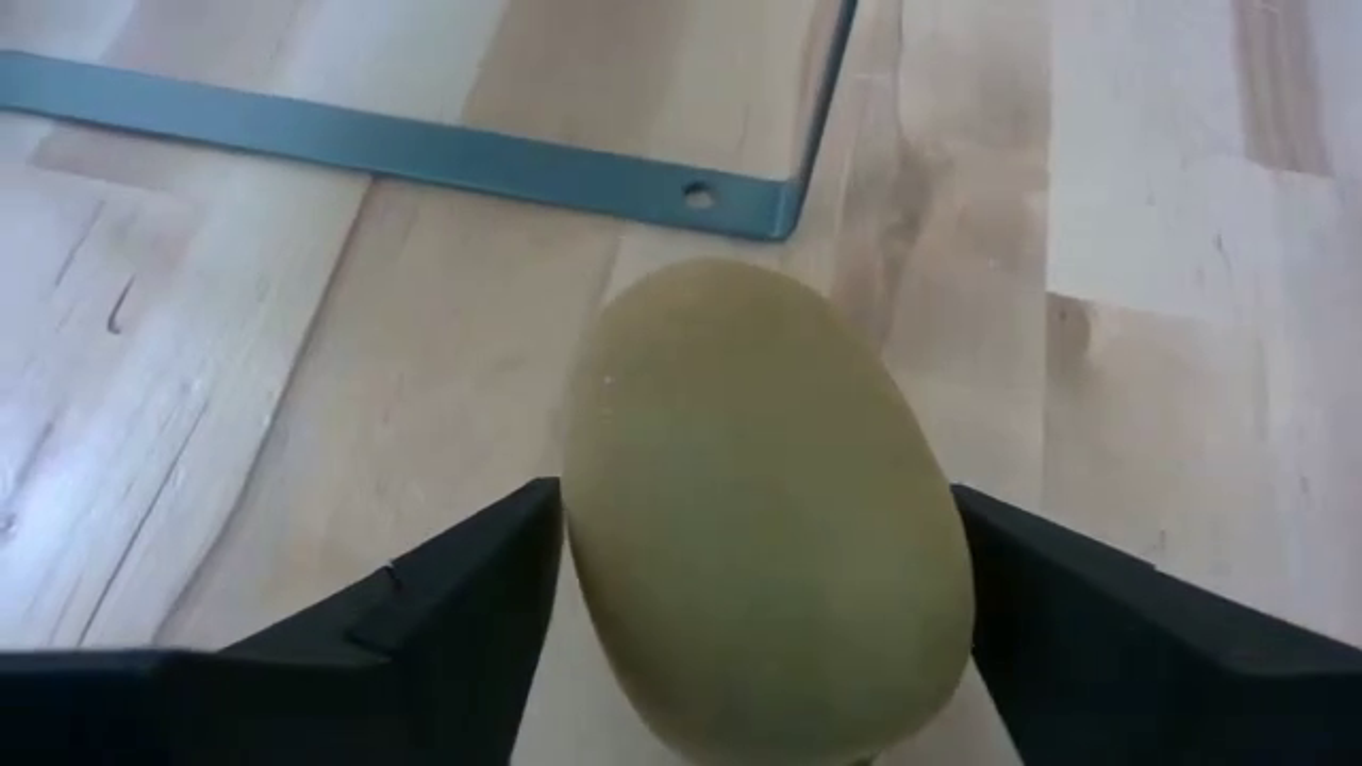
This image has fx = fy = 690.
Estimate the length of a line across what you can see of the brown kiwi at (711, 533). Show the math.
Physical size ≈ 4.7 cm
Opposite edges: (579, 581), (932, 455)
Size in the image = √((932 − 579)² + (581 − 455)²) = 375 px
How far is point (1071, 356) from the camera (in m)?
0.14
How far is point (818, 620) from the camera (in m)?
0.07
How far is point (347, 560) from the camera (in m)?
0.12
